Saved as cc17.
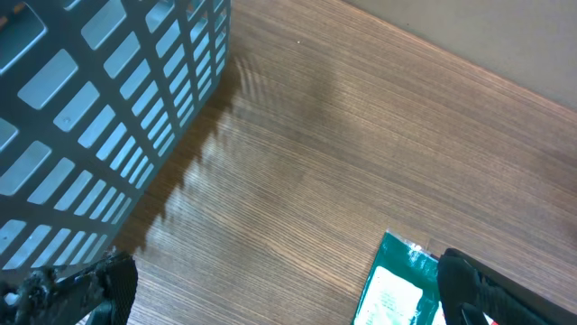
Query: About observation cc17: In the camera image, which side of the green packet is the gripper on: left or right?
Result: left
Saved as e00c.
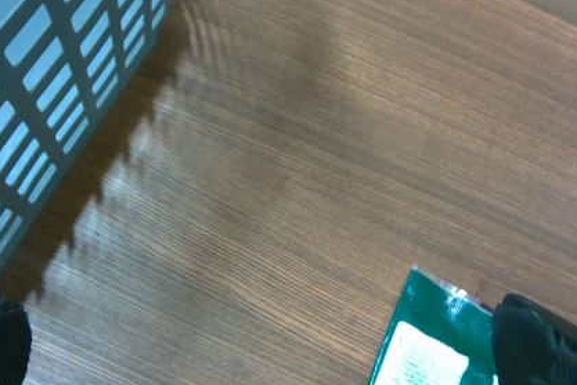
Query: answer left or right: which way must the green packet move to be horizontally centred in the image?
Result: left
